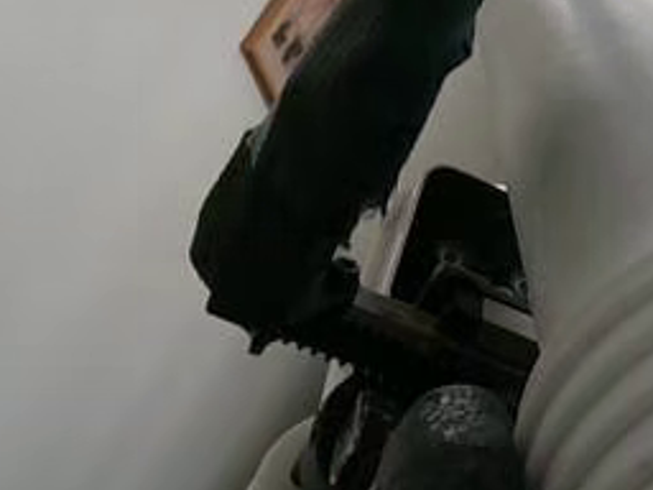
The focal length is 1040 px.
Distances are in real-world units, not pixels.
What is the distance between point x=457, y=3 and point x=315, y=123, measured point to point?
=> The distance separating point x=457, y=3 and point x=315, y=123 is roughly 0.8 inches.
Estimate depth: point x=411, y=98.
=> Seen from the camera, point x=411, y=98 lies at a depth of 4.5 inches.
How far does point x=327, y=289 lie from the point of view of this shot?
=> Point x=327, y=289 sits 5.4 inches from the camera.
